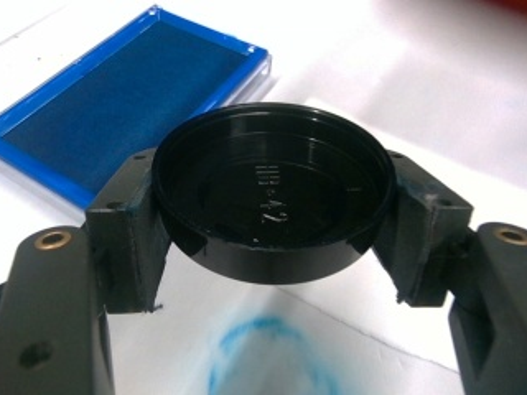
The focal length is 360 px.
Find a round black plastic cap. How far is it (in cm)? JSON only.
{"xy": [274, 175], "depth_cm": 10.9}
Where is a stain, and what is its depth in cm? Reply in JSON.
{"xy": [267, 362], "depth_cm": 13.0}
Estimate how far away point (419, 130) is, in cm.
19.7
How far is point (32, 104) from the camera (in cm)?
17.5
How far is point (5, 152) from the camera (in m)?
0.159
